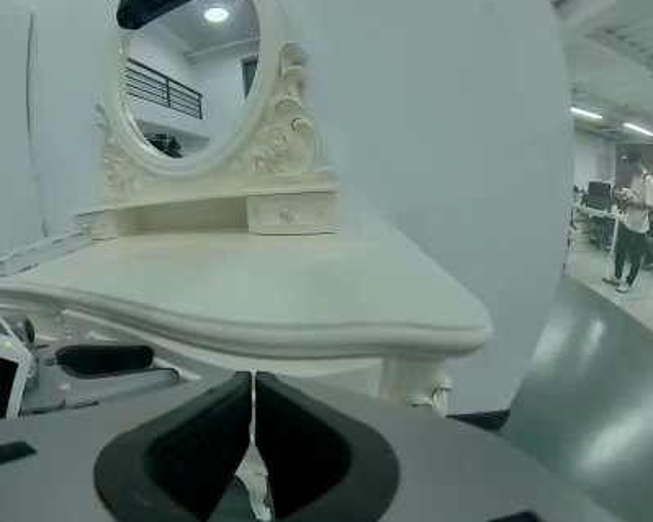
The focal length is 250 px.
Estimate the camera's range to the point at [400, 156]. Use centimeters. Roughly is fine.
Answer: 55 centimeters
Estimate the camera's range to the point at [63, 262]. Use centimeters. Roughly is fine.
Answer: 30 centimeters
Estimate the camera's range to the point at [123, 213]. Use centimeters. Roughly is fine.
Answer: 49 centimeters
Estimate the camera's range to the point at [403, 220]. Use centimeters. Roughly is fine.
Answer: 59 centimeters
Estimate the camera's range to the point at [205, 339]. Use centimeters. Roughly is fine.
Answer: 19 centimeters
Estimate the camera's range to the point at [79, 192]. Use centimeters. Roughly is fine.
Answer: 57 centimeters
